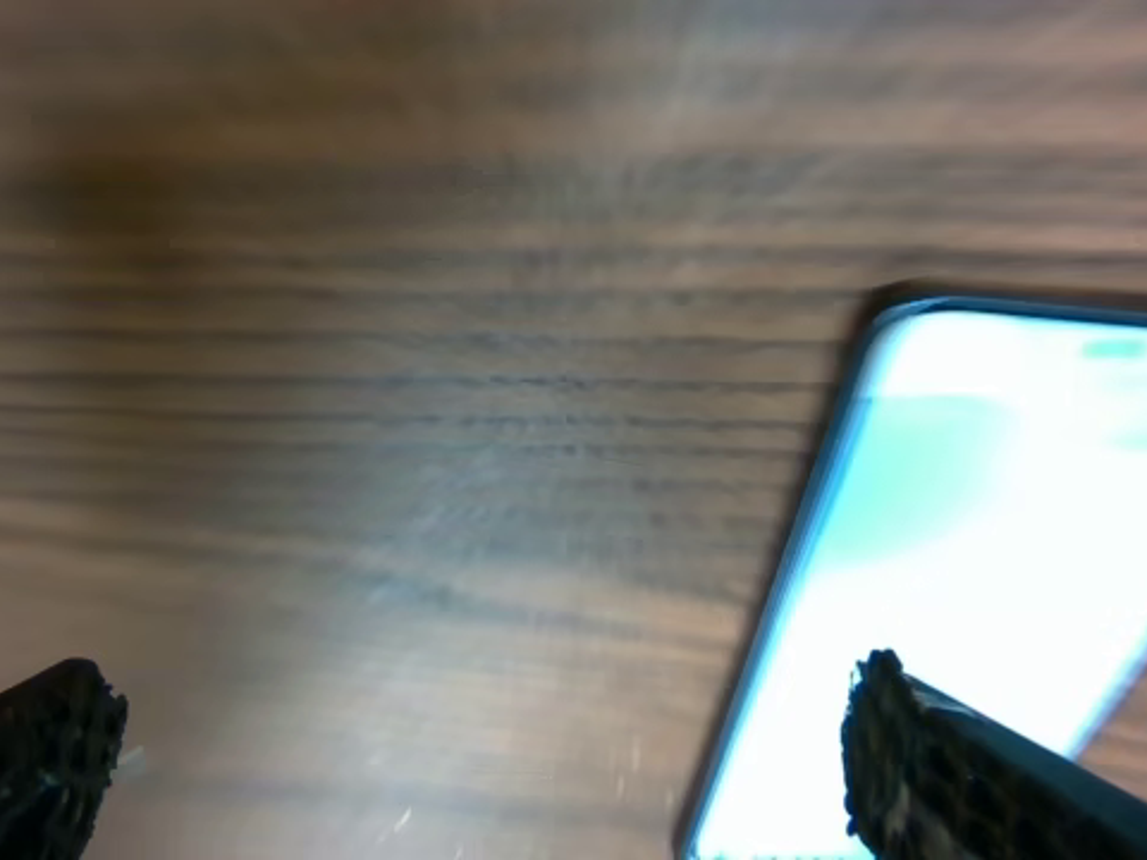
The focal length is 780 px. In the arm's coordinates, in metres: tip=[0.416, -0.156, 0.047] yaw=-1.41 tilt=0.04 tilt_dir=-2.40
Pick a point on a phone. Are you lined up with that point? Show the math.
Phone: at (1023, 521)
Spot straight below the gripper: (480, 485)
Error right in the image: about 0.096 m
Error up in the image: about -0.002 m
Image right, in the arm's axes = (cos(yaw), sin(yaw)) = (cos(-1.41), sin(-1.41)) = (0.160, -0.987)
Image up, in the arm's axes = (-sin(yaw), cos(yaw)) = (0.987, 0.160)
Move = error right * image right + error up * image up = 0.096 * (0.160, -0.987) + (-0.002) * (0.987, 0.160) = (0.013, -0.095) m
Goal = tip + move = (0.416, -0.156) + (0.013, -0.095) = (0.429, -0.251) m
Length of the move = sqrt(0.013^2 + (-0.095)^2) = 0.096 m
Lined up (within 0.02 m)? 0.096 >= 0.02, so no
